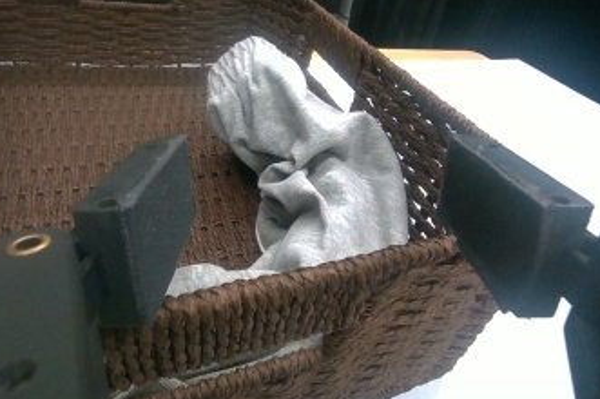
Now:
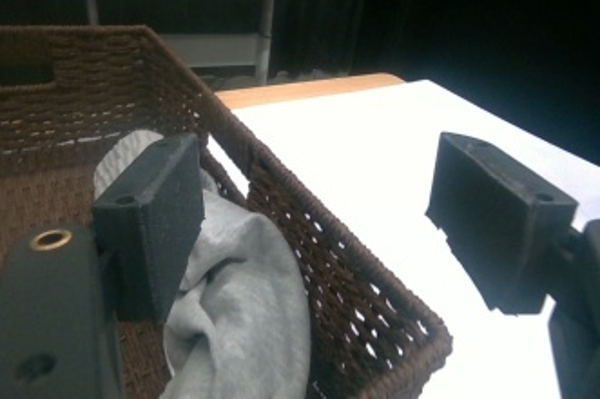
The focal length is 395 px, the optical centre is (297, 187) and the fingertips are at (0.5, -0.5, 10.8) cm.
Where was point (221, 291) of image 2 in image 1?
[324, 177]
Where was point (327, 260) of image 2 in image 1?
[435, 153]
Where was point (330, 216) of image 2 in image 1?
[447, 106]
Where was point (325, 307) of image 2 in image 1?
[429, 196]
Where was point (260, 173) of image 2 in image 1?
[369, 78]
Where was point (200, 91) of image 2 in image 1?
[311, 10]
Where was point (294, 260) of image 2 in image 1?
[396, 159]
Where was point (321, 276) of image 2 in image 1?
[425, 173]
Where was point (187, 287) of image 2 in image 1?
[293, 169]
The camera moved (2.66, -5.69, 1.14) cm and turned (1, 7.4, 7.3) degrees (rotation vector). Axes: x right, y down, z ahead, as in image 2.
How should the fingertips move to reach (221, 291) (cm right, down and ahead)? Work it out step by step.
In image 1: (324, 177)
Lens distortion: small
With the camera's turn undone = (324, 177) rotated by (-1, -7.4, -7.3) degrees = (272, 184)
Disparity in y = 184 - 291 = -107 px
Pixels from centre = 184 - 187 = -3 px
Depth = (focal length · move down - pixels from centre · move ahead) / disparity = (395 · (-5.69) - (-3) · 1.14) / (-107) = (-2247.55 - (-3.42)) / (-107) = -2244.13 / (-107) = 21.0 cm
Right of the camera = (x - centre x) · depth / focal length = (221 - 297) · 21.0 / 395 = -4.0 cm
Down from the camera = (y - centre y) · depth / focal length = (291 - 187) · 21.0 / 395 = 5.5 cm
From the fingertips = (right, down, depth) - fingertips = (-4.0, 5.5, 21.0) - (0.5, -0.5, 10.8) = (-4.5, 6.0, 10.2) cm
Would closing now pinch that exact spot? no
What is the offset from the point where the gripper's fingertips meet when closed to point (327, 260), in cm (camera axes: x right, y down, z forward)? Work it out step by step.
In image 1: (435, 153)
Lens distortion: small
With the camera's turn undone = (435, 153) rotated by (-1, -7.4, -7.3) degrees = (375, 148)
Disparity in y = 148 - 260 = -112 px
Pixels from centre = 148 - 187 = -39 px
Depth = (focal length · move down - pixels from centre · move ahead) / disparity = (395 · (-5.69) - (-39) · 1.14) / (-112) = (-2247.55 - (-44.46)) / (-112) = -2203.09 / (-112) = 19.7 cm
Right of the camera = (x - centre x) · depth / focal length = (327 - 297) · 19.7 / 395 = 1.5 cm
Down from the camera = (y - centre y) · depth / focal length = (260 - 187) · 19.7 / 395 = 3.6 cm
From the fingertips = (right, down, depth) - fingertips = (1.5, 3.6, 19.7) - (0.5, -0.5, 10.8) = (1.0, 4.1, 8.9) cm
Would closing now pinch that exact spot? no
